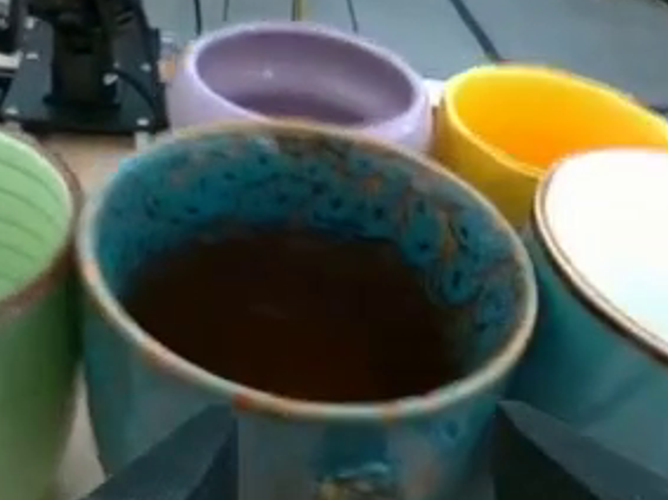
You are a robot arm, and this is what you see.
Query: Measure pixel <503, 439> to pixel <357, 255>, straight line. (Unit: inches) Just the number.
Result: 4.5
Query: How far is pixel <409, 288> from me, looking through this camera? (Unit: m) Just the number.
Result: 0.206
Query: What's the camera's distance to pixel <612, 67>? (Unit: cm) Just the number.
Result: 325.1
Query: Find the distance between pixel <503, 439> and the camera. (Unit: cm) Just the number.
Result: 10.0
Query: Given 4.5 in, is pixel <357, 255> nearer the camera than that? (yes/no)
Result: No.
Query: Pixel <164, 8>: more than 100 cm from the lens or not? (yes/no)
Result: Yes.
